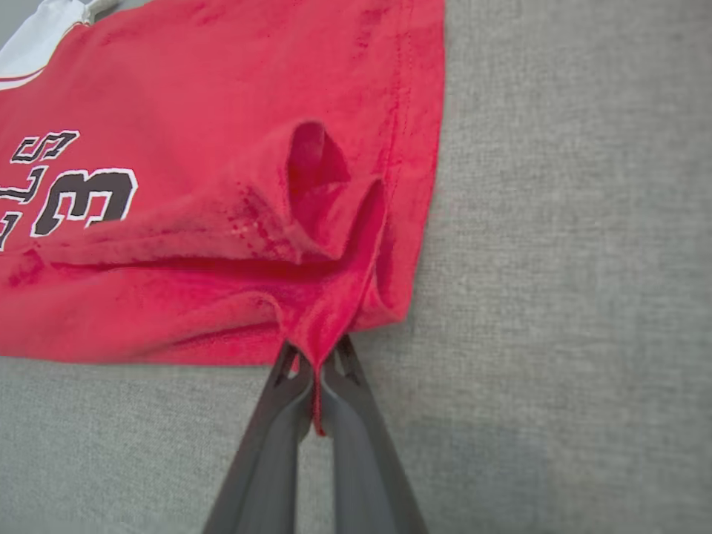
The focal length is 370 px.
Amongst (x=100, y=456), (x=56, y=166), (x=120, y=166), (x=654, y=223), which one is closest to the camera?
(x=654, y=223)

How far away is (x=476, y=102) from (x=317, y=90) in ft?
0.200

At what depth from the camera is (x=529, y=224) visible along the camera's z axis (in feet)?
0.368

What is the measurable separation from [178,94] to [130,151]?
0.122 feet

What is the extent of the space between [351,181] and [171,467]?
122 mm

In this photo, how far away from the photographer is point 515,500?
0.298 feet

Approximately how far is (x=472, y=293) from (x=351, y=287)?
35 mm

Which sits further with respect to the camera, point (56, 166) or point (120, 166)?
point (56, 166)

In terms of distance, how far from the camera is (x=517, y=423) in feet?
0.318

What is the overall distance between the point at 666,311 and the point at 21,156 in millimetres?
332

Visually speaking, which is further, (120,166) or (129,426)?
(120,166)

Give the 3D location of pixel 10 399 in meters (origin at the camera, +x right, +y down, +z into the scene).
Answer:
(-0.174, 0.066, 0.156)

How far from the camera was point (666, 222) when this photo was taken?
106mm

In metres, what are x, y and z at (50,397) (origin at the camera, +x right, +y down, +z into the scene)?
(-0.143, 0.061, 0.149)

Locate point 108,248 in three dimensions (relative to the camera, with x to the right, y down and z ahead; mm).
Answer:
(-104, -8, 142)

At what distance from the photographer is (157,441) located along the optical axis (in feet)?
0.416

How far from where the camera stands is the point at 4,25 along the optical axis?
0.726 m

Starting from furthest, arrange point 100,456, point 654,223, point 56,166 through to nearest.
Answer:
point 56,166
point 100,456
point 654,223

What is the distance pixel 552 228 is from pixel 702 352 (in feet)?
0.150

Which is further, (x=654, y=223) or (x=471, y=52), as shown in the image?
(x=471, y=52)

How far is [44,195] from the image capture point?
189mm

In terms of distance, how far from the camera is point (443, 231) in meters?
0.117

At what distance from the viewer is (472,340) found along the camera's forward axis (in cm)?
10.7
